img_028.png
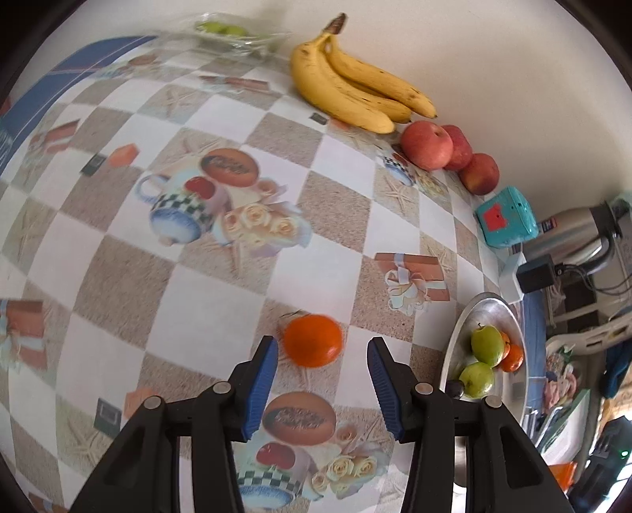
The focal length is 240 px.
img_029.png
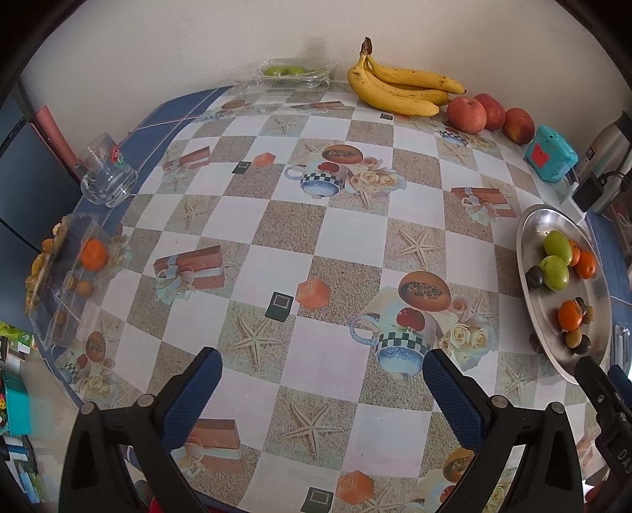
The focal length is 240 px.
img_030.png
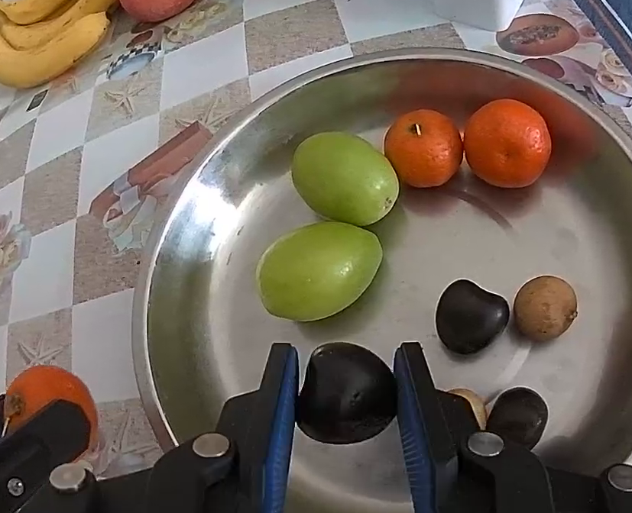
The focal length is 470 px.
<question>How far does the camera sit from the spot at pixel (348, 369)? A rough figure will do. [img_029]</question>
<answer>Roughly 7 inches.</answer>
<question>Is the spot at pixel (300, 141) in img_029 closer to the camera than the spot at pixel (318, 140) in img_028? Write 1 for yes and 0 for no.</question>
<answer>0</answer>
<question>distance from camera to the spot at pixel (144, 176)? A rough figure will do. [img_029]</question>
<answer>Roughly 12 inches.</answer>
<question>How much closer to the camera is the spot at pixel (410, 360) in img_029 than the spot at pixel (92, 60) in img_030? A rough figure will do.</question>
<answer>7 inches.</answer>
